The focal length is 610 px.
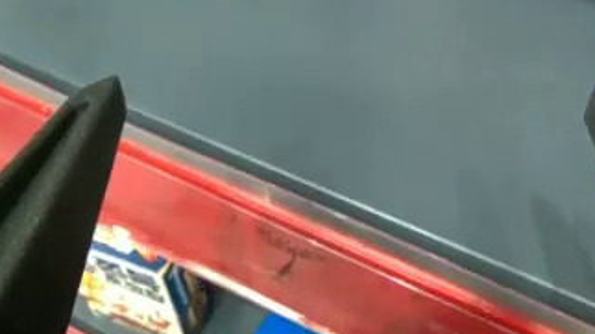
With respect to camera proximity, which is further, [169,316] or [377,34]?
[169,316]

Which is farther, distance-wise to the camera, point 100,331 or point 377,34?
point 100,331

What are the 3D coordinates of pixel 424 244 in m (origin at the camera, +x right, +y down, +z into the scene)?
(0.034, 0.021, 0.165)

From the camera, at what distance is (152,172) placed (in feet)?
0.652

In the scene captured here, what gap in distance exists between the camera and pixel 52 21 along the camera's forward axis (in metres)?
0.223

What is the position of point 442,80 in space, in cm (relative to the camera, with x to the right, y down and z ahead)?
(4.8, -2.9, 20.0)

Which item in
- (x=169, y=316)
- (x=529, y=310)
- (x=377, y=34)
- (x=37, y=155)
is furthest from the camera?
(x=169, y=316)

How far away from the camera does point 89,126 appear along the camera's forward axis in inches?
4.16

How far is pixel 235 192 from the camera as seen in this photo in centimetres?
18.6

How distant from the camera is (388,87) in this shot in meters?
0.198

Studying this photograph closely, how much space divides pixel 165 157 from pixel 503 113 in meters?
0.108

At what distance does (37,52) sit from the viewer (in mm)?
214

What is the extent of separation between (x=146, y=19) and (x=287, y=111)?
0.230 ft

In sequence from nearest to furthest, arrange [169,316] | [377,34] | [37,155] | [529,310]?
[37,155] → [529,310] → [377,34] → [169,316]

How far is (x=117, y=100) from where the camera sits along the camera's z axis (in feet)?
0.393

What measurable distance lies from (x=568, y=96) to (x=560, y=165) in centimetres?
3.1

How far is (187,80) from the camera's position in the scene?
20.1 centimetres

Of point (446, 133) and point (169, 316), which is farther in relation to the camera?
point (169, 316)

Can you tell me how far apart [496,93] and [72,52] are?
145 millimetres

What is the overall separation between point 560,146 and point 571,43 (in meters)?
0.053

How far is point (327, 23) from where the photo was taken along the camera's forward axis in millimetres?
218

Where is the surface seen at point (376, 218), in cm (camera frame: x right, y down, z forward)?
(2.2, 1.4, 16.9)

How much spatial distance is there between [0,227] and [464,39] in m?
0.171
